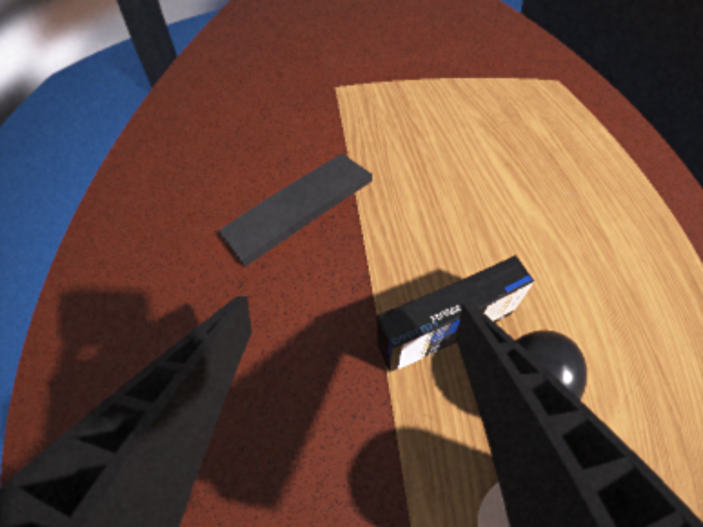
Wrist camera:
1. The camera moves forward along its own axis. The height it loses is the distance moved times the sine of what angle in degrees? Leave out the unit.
56
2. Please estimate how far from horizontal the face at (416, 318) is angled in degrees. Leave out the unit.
0
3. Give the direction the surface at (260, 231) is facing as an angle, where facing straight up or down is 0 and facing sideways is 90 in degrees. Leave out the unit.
0
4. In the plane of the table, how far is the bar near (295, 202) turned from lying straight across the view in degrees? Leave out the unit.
41
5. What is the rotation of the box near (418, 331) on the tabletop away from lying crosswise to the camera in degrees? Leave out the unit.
22
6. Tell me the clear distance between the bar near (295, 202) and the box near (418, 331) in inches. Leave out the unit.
3.4
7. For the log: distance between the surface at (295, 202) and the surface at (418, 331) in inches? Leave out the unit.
4.9
